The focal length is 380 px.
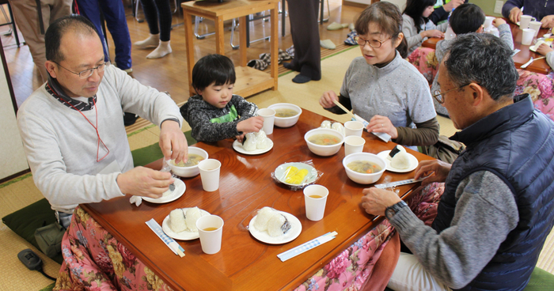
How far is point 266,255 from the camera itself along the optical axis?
107cm

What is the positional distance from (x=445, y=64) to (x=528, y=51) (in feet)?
8.06

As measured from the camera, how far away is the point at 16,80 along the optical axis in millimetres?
3988

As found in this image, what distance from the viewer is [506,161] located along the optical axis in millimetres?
1026

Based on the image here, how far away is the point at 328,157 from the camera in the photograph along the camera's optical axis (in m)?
1.56

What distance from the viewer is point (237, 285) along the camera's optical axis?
3.19 ft

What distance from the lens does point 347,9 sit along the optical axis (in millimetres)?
7031

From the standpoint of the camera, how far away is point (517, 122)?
43.8 inches

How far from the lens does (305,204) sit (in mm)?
1195

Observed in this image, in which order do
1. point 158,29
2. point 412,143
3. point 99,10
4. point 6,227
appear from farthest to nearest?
point 158,29 > point 99,10 > point 6,227 > point 412,143

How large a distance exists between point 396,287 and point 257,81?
9.03 ft

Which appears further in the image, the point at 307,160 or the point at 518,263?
the point at 307,160

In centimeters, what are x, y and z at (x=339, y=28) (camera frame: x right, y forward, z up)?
(97, 595, 182)

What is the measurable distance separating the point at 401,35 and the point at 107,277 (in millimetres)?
1603

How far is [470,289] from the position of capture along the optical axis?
1200 mm

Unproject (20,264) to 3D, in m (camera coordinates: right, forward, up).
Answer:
(-1.28, 1.92, -0.59)

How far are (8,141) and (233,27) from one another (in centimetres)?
335

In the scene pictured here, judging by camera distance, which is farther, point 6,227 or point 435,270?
point 6,227

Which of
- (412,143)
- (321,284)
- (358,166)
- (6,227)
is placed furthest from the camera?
(6,227)

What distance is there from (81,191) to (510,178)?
125 cm

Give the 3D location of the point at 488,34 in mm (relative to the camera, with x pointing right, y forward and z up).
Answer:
(636, 1152, 334)

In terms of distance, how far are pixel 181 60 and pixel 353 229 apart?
395 centimetres

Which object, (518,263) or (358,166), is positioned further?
(358,166)
